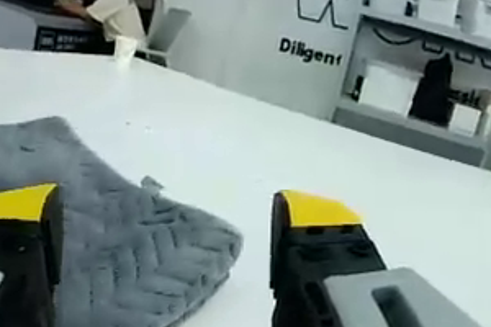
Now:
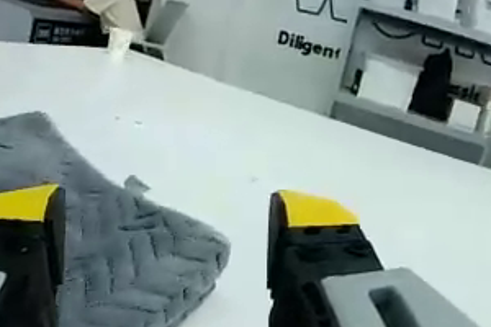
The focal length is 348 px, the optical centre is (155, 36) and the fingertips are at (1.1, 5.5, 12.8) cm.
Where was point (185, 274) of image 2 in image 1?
[203, 263]
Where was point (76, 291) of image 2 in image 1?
[106, 279]
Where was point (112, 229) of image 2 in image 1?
[132, 224]
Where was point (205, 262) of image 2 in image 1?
[220, 252]
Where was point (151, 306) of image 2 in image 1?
[173, 291]
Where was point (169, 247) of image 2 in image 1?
[188, 238]
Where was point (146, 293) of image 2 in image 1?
[168, 279]
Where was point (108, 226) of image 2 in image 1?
[129, 221]
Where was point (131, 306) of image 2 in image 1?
[155, 291]
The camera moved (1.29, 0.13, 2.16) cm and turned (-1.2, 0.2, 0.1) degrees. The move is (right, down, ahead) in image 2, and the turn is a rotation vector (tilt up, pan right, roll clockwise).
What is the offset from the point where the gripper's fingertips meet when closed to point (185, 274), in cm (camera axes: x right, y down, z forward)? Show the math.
Match in image 1: (203, 263)
Lens distortion: too large to triangulate
Depth ≈ 17.5 cm
Right of the camera ≈ 1.8 cm
Down from the camera ≈ 14.6 cm
From the fingertips = (right, down, depth) - fingertips = (1.8, 14.6, 17.5) - (1.1, 5.5, 12.8) = (0.7, 9.1, 4.7) cm
Between the fingers? no
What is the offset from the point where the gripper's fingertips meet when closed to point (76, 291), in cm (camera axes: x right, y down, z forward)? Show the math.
Match in image 1: (106, 279)
Lens distortion: too large to triangulate
Depth ≈ 14.1 cm
Right of the camera ≈ -4.1 cm
Down from the camera ≈ 13.3 cm
From the fingertips = (right, down, depth) - fingertips = (-4.1, 13.3, 14.1) - (1.1, 5.5, 12.8) = (-5.2, 7.8, 1.3) cm
Between the fingers? no
